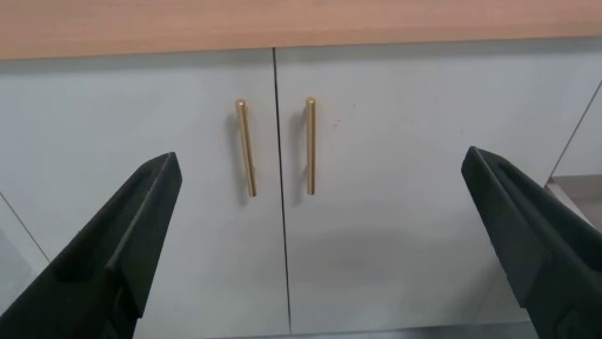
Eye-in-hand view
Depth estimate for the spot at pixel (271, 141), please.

Approx. 440 mm.

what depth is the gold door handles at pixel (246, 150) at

Approx. 435 mm.

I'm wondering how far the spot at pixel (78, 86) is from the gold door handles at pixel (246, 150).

Approx. 182 mm.

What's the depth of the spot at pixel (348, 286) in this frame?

Approx. 652 mm.

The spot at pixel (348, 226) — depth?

Approx. 550 mm.

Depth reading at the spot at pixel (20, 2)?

Approx. 399 mm.

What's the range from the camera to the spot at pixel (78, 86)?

Approx. 382 mm.

